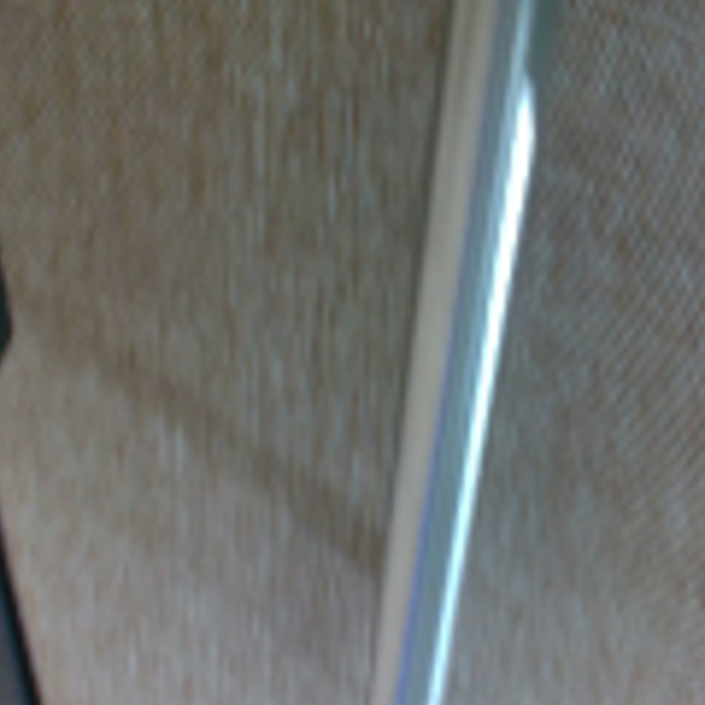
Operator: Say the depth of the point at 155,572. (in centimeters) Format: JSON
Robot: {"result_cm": 15.3}
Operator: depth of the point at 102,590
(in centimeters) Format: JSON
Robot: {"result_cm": 16.1}
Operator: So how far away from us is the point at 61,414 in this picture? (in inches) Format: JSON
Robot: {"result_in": 5.6}
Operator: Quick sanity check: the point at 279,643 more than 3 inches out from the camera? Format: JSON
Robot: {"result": true}
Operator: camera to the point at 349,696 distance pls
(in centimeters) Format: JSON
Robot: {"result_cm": 14.9}
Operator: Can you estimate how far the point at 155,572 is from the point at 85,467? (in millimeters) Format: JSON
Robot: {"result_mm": 22}
